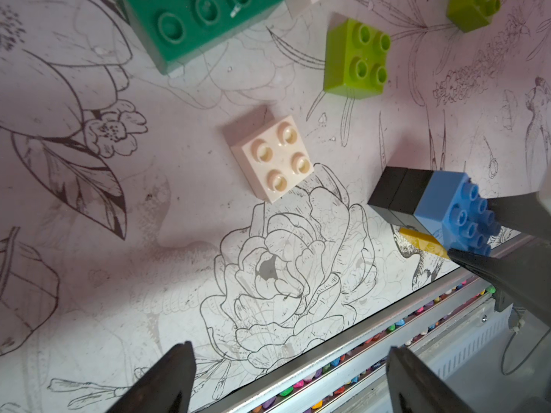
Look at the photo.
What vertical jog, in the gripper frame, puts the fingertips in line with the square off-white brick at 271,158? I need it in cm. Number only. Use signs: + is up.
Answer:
5.6
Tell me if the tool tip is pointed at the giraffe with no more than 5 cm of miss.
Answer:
No
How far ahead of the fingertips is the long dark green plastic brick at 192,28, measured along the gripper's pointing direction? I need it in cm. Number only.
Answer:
5.8
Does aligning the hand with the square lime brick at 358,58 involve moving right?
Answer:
Yes
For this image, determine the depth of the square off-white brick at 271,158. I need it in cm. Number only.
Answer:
12.5
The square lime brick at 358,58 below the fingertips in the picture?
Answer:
No
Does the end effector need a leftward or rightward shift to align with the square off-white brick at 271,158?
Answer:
left
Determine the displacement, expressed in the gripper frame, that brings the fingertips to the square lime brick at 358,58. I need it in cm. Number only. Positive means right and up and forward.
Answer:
3.6, 9.7, 10.0
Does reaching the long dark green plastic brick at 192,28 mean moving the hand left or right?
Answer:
left
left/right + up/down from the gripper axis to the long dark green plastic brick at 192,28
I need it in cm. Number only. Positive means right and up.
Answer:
-4.0, 10.4
